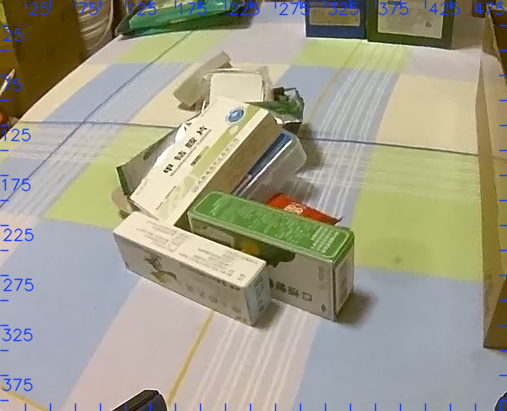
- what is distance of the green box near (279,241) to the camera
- 30.9 cm
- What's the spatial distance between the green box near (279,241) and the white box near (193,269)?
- 6.4 cm
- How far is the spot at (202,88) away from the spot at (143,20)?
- 34.4 cm
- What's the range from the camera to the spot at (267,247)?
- 31.5 cm
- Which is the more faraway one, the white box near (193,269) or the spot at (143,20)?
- The spot at (143,20)
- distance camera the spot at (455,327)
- 30.4 cm
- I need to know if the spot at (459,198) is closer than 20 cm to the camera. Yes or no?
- No
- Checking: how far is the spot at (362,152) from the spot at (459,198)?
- 10.9 cm
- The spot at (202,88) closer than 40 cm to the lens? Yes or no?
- No
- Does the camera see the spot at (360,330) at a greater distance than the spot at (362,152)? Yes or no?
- No
